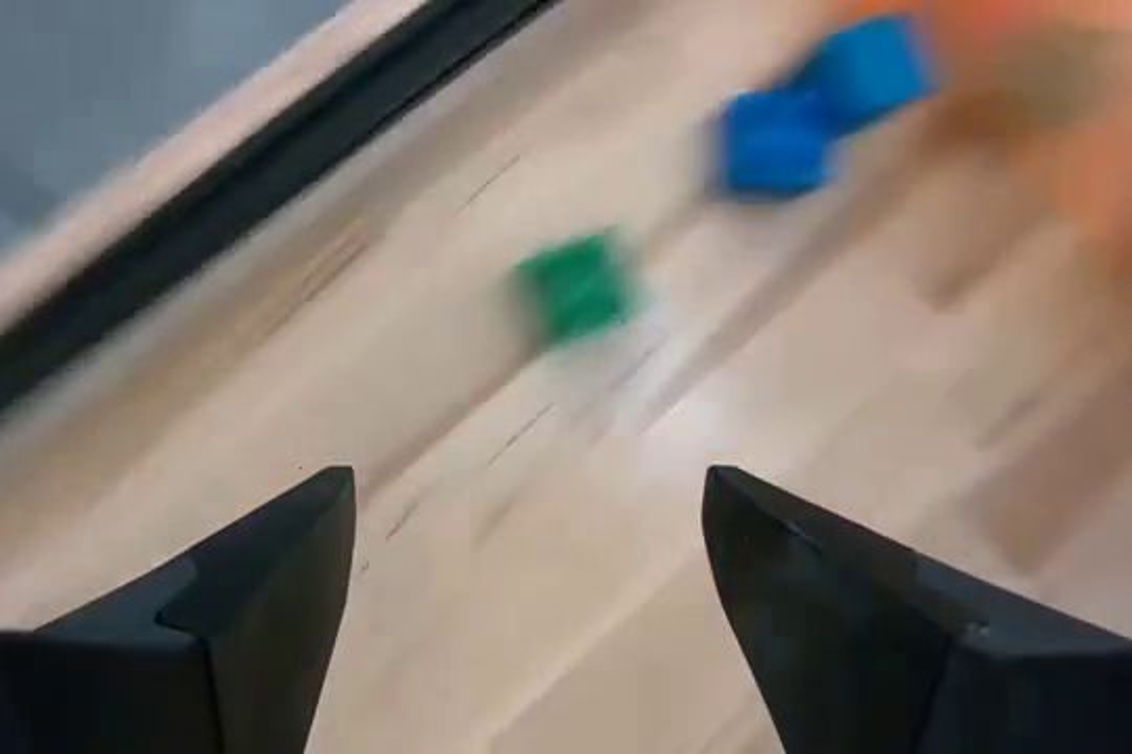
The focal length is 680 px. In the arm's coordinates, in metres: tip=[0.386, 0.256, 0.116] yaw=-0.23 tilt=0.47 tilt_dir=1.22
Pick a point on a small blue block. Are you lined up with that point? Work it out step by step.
Small blue block: pixel (774, 132)
Going straight down, the gripper lands at: (485, 481)
Offset right in the picture: about 0.097 m
Offset up in the picture: about 0.116 m
Picture right, in the arm's axes = (cos(yaw), sin(yaw)) = (cos(-0.23), sin(-0.23)) = (0.974, -0.228)
Picture up, in the arm's axes = (-sin(yaw), cos(yaw)) = (0.228, 0.974)
Move = offset right * picture right + offset up * picture up = 0.097 * (0.974, -0.228) + 0.116 * (0.228, 0.974) = (0.121, 0.091) m
New position = tip + move = (0.386, 0.256) + (0.121, 0.091) = (0.507, 0.347) m
Distance to move = sqrt(0.121^2 + 0.091^2) = 0.151 m
Lined up (within 0.02 m)? 0.151 >= 0.02, so no
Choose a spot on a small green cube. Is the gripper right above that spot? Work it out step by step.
Small green cube: pixel (579, 285)
Going straight down, the gripper lands at: (485, 481)
Offset right in the picture: about 0.029 m
Offset up in the picture: about 0.062 m
Picture right, in the arm's axes = (cos(yaw), sin(yaw)) = (cos(-0.23), sin(-0.23)) = (0.974, -0.228)
Picture up, in the arm's axes = (-sin(yaw), cos(yaw)) = (0.228, 0.974)
Move = offset right * picture right + offset up * picture up = 0.029 * (0.974, -0.228) + 0.062 * (0.228, 0.974) = (0.042, 0.054) m
New position = tip + move = (0.386, 0.256) + (0.042, 0.054) = (0.428, 0.310) m
Distance to move = sqrt(0.042^2 + 0.054^2) = 0.068 m
Lined up (within 0.02 m)? 0.068 >= 0.02, so no
